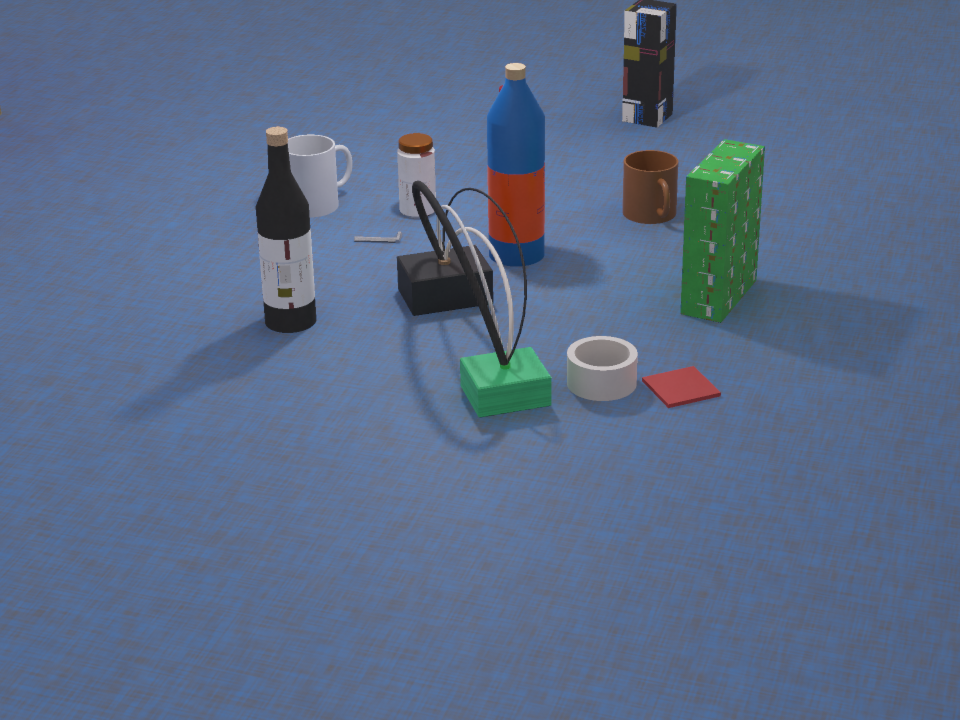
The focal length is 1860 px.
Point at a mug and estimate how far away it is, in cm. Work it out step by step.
Location: (650, 186)
Edge pixels: (623, 186), (676, 187)
Apparent span = √((676 - 623)² + (187 - 186)²) = 53 px
Actual span ≈ 8.5 cm
Depth = focal length × actual span / apparent span = 1860 × 8.5 / 53 = 298.3 cm
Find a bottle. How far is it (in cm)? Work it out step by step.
Location: (285, 243)
Edge pixels: (276, 127), (291, 332)
Apparent span = √((291 - 276)² + (332 - 127)²) = 206 px
Actual span ≈ 30.8 cm
Depth = focal length × actual span / apparent span = 1860 × 30.8 / 206 = 278.1 cm
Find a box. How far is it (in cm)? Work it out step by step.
Location: (649, 62)
Edge pixels: (624, 62), (673, 64)
Apparent span = √((673 - 624)² + (64 - 62)²) = 49 px
Actual span ≈ 9.1 cm
Depth = focal length × actual span / apparent span = 1860 × 9.1 / 49 = 345.4 cm
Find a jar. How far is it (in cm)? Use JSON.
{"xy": [415, 169], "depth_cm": 300.2}
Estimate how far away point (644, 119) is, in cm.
337.7
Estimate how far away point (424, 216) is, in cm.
276.2
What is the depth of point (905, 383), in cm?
255.9
